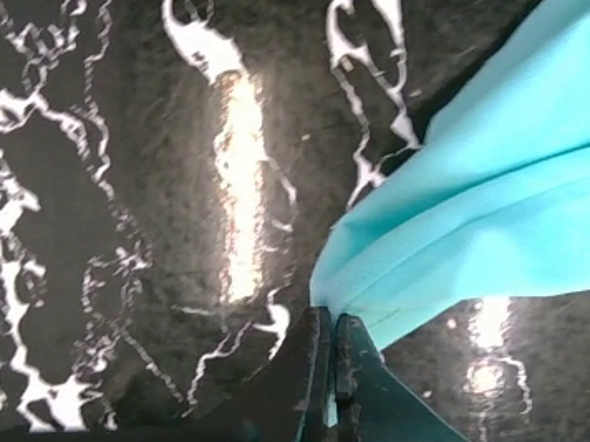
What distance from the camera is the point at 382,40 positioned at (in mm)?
212

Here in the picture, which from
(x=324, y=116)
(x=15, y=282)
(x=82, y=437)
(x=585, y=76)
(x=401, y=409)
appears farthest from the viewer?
(x=15, y=282)

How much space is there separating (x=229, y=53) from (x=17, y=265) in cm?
11.4

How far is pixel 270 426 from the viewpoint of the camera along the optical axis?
3.20 inches

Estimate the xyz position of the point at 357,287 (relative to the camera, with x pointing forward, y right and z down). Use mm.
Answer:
(193, 19, 20)

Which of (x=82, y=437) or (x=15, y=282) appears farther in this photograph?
(x=15, y=282)

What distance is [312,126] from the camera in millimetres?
222

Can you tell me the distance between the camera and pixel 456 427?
9.45 inches

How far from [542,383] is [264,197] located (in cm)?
12.3

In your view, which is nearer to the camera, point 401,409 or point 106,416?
point 401,409

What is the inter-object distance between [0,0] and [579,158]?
19.8 centimetres

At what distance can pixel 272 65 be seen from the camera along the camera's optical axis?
219 millimetres

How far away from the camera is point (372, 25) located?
21.1 cm

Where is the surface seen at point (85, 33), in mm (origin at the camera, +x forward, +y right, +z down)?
(226, -70, -63)

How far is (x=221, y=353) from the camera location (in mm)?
247

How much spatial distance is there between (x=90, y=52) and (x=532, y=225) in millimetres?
159

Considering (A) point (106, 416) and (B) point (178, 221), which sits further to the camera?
(A) point (106, 416)

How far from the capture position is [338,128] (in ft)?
0.724

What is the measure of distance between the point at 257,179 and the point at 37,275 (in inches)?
3.68

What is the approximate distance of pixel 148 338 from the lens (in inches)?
9.82

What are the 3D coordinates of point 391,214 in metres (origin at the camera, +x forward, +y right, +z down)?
(0.205, 0.031, -0.002)

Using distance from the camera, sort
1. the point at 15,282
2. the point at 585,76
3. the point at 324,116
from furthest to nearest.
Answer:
the point at 15,282, the point at 324,116, the point at 585,76

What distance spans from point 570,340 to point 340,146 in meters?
0.109
